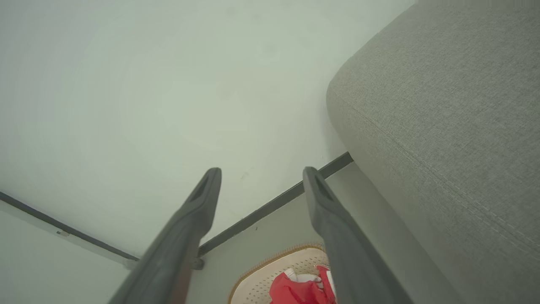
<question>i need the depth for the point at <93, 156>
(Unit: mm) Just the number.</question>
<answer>594</answer>
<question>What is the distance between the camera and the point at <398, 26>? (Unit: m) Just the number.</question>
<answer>0.351</answer>
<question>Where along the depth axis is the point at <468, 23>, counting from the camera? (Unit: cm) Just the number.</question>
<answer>23.0</answer>
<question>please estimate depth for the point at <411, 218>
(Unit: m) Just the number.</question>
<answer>0.265</answer>
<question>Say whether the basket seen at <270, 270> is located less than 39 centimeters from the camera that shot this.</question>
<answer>no</answer>
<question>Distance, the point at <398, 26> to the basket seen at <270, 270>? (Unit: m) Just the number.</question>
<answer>0.568</answer>
